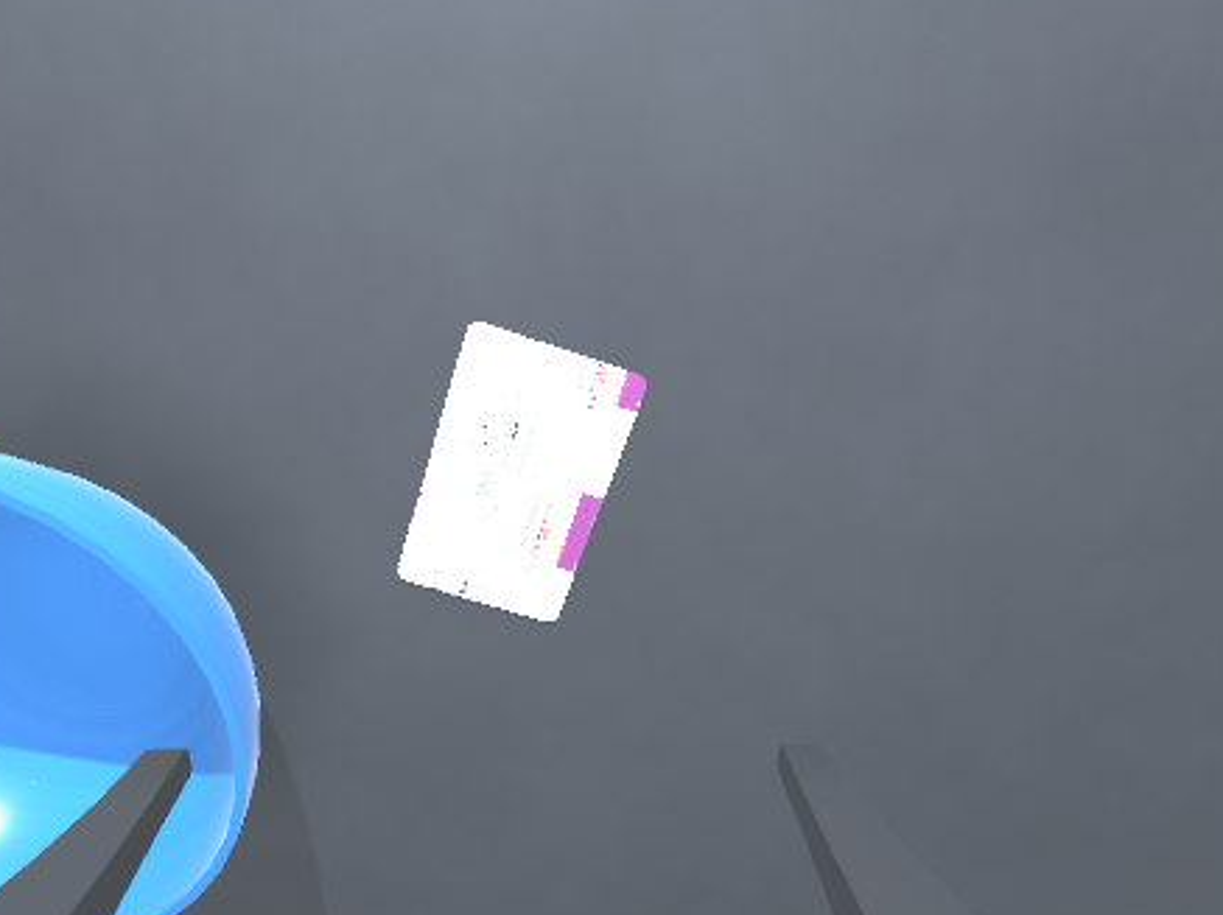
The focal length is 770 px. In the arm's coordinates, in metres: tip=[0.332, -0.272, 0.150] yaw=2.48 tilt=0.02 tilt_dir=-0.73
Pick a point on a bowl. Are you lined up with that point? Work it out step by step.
Bowl: pixel (15, 684)
Where the gripper would land: (515, 510)
Error right in the picture ≈ -0.170 m
Error up in the picture ≈ -0.063 m
Picture right, in the arm's axes = (cos(yaw), sin(yaw)) = (cos(2.48), sin(2.48)) = (-0.789, 0.614)
Picture up, in the arm's axes = (-sin(yaw), cos(yaw)) = (-0.614, -0.789)
Move = error right × picture right + error up × picture up = -0.170 × (-0.789, 0.614) + (-0.063) × (-0.614, -0.789) = (0.173, -0.055) m
Target = tip + move = (0.332, -0.272) + (0.173, -0.055) = (0.505, -0.327) m
Distance to move = √(0.173² + (-0.055)²) = 0.182 m
Lined up (within 0.02 m)? 0.182 ≥ 0.02, so no
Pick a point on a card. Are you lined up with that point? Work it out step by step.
Card: pixel (519, 471)
Where the gripper would land: (515, 510)
Error right in the picture ≈ 0.000 m
Error up in the picture ≈ 0.013 m
Picture right, in the arm's axes = (cos(yaw), sin(yaw)) = (cos(2.48), sin(2.48)) = (-0.789, 0.614)
Picture up, in the arm's axes = (-sin(yaw), cos(yaw)) = (-0.614, -0.789)
Move = error right × picture right + error up × picture up = 0.000 × (-0.789, 0.614) + 0.013 × (-0.614, -0.789) = (-0.008, -0.010) m
Target = tip + move = (0.332, -0.272) + (-0.008, -0.010) = (0.324, -0.282) m
Distance to move = √((-0.008)² + (-0.010)²) = 0.013 m
Lined up (within 0.02 m)? 0.013 < 0.02, so yes
